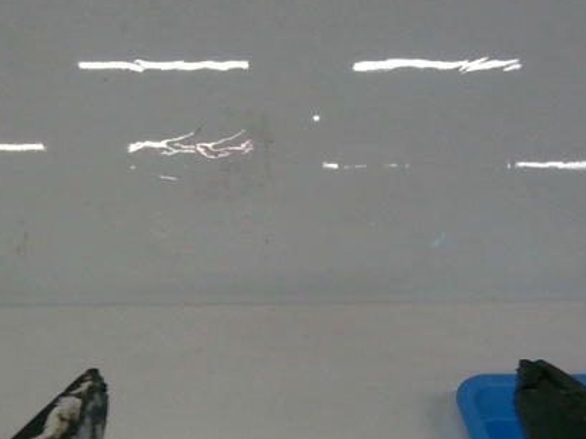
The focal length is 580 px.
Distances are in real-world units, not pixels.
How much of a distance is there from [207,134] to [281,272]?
17.2 cm

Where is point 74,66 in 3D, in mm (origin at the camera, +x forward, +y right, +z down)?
(600, -229, -160)

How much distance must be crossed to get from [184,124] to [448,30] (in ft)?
0.96

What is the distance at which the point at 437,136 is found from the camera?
0.63m

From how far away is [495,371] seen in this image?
0.52m

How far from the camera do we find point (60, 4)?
1.939ft

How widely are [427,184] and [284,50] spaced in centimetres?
20.9

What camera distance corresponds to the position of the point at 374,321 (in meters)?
0.60

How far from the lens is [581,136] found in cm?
64.2

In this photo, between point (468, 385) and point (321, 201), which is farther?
point (321, 201)

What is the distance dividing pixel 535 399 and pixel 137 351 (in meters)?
0.50

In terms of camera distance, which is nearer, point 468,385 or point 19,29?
point 468,385

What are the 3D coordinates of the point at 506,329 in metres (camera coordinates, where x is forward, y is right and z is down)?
(0.584, 0.215, 0.112)

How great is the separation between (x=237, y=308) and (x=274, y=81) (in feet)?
0.80

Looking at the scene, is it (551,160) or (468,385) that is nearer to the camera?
(468,385)

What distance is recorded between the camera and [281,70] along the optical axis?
0.61 m

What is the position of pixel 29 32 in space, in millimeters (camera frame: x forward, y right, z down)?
(592, -273, -194)

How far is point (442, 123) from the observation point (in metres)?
0.63

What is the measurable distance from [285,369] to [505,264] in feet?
0.96

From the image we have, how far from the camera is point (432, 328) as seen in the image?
23.05 inches

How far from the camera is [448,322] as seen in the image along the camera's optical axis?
594 mm
